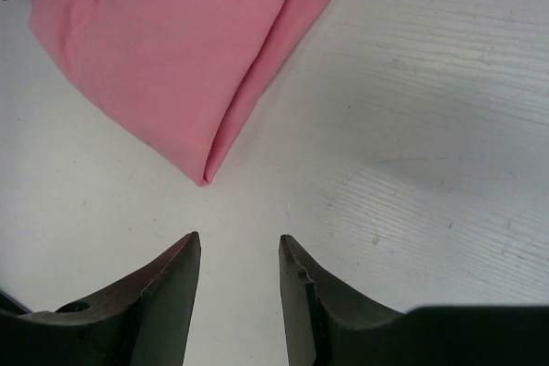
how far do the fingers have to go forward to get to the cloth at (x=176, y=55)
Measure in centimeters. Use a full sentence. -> For the fingertips to be even with the cloth at (x=176, y=55), the arm must advance 17.1 centimeters.
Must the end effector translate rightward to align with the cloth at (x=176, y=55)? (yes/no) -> no
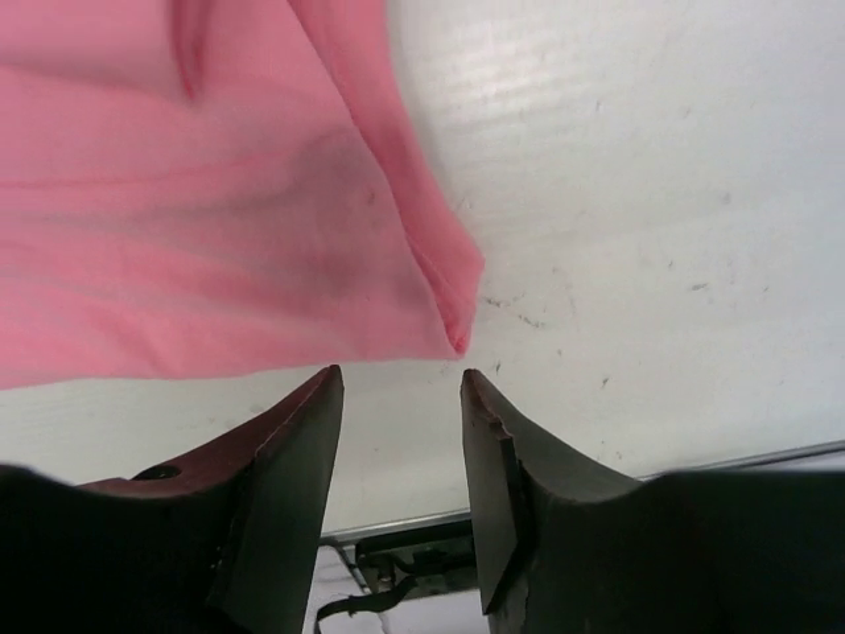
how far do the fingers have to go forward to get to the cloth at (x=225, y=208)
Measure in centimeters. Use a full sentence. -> For the fingertips to be even with the cloth at (x=225, y=208), the arm must advance 3.5 centimeters.
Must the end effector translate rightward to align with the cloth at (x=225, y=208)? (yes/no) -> no
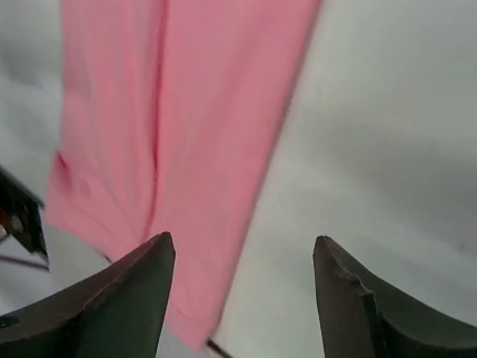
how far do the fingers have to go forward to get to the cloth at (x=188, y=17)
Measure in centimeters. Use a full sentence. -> For the fingertips to be even with the cloth at (x=188, y=17), the arm must advance 13.4 centimeters.
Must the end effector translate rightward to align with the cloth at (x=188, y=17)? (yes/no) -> no
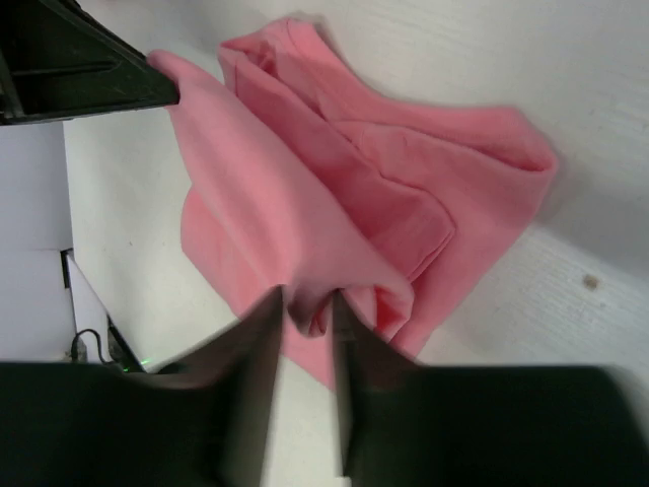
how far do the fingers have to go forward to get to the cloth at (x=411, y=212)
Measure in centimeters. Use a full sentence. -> For the fingertips to be even with the cloth at (x=411, y=212), the arm must advance 6.5 centimeters.
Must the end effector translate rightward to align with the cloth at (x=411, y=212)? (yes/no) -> yes
